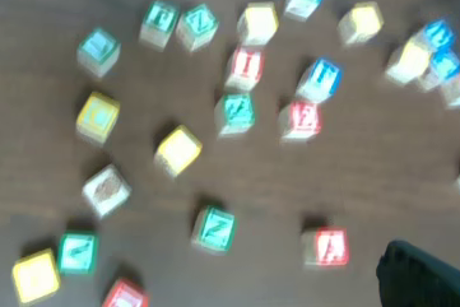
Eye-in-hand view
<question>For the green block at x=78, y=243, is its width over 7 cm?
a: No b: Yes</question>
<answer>a</answer>
